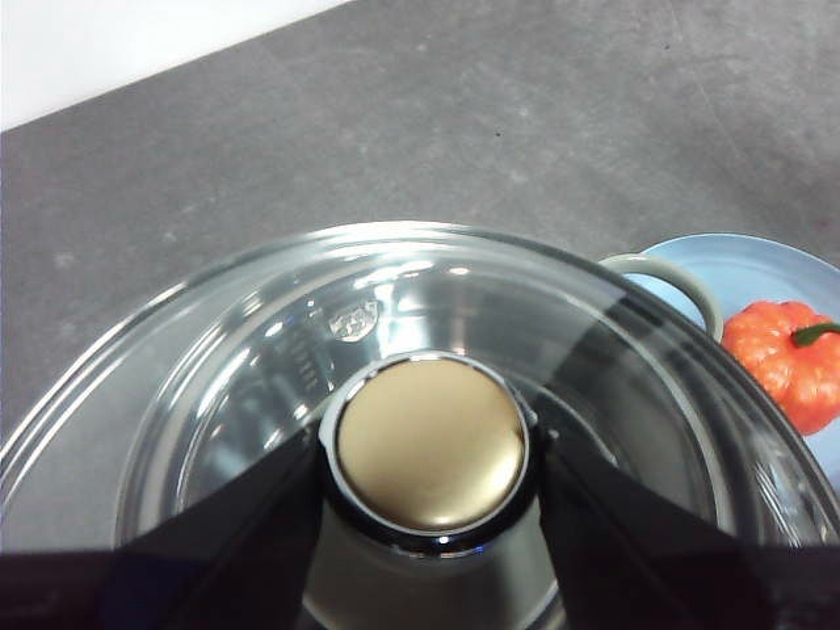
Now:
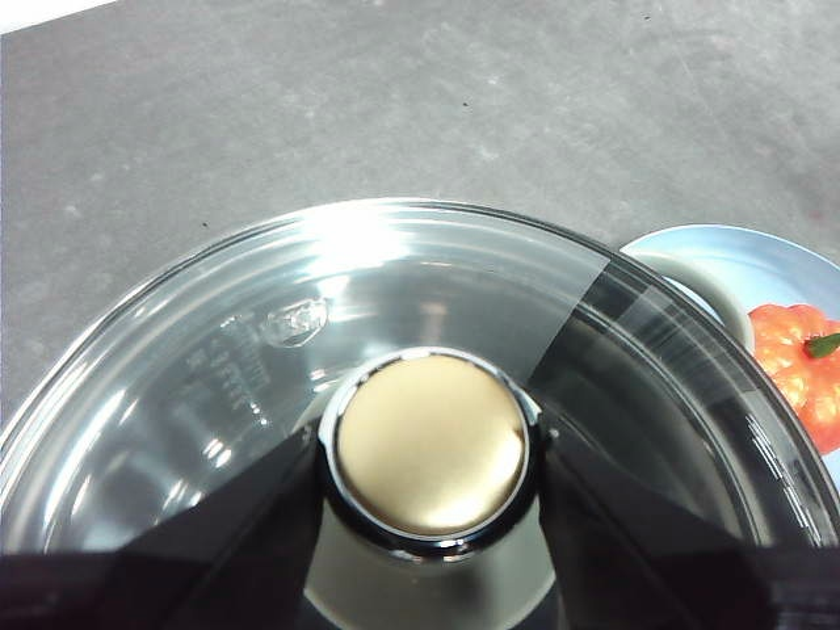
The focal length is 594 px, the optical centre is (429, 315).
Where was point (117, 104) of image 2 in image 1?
[203, 147]
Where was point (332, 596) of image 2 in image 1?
moved
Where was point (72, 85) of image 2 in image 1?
[166, 132]
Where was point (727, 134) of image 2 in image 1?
[740, 151]
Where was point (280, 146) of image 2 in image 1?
[338, 177]
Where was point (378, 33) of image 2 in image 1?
[421, 75]
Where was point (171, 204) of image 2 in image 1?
[249, 229]
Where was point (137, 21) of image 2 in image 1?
[217, 75]
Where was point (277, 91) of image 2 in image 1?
[335, 130]
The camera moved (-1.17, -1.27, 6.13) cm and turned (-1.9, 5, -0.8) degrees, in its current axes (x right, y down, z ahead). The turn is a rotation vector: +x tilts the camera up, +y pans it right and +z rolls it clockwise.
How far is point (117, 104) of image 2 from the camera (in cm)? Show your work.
In image 1: (203, 147)
Lens distortion: small
Corrected for the turn = (203, 147) rotated by (1.9, -5, 0.8) degrees = (141, 115)
Parallax in x = 141 - 117 = 24 px
Pixels from centre = 141 - 429 = -288 px
Depth = (focal length * move right - pixels from centre * move ahead) / parallax = (594 * (-1.17) - (-288) * 6.13) / 24 = (-694.98 - (-1765.44)) / 24 = 1070.46 / 24 = 44.6 cm
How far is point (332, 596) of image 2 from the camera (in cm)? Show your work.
In image 1: it moved, so can't triangulate
Depth ≈ 11.8 cm
